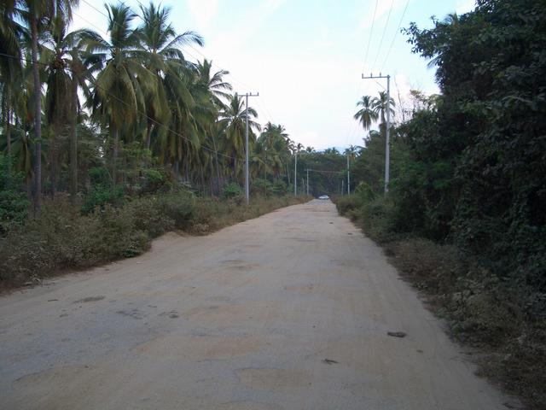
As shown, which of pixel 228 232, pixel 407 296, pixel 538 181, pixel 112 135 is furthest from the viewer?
pixel 112 135

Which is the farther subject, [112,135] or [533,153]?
[112,135]

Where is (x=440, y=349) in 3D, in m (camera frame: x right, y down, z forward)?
(1.91, 1.65, 5.30)

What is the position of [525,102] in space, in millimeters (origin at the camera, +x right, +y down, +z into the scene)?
(2781, -1134, 5129)

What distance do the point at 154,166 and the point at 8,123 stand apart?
848cm

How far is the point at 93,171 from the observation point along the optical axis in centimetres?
2250

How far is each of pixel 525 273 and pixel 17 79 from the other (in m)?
20.9

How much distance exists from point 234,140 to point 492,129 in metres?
41.2

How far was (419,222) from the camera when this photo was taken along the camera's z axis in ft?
47.8

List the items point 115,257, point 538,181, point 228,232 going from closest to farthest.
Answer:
point 538,181 < point 115,257 < point 228,232

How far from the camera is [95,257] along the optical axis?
10.5 meters

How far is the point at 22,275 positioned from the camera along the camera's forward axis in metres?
8.45

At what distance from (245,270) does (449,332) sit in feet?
17.6

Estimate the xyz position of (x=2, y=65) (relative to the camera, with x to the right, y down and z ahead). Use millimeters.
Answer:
(-10481, -5415, 18047)

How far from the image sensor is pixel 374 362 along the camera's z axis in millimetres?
4801

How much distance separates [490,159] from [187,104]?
2387 centimetres

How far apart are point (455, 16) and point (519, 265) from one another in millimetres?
7550

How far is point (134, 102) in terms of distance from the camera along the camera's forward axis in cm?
2288

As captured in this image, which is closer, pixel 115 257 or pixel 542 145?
pixel 542 145

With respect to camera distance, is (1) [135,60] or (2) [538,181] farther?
(1) [135,60]

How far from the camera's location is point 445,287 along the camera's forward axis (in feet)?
26.0

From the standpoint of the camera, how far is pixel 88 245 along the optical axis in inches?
410

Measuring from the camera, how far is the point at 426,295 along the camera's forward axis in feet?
26.9
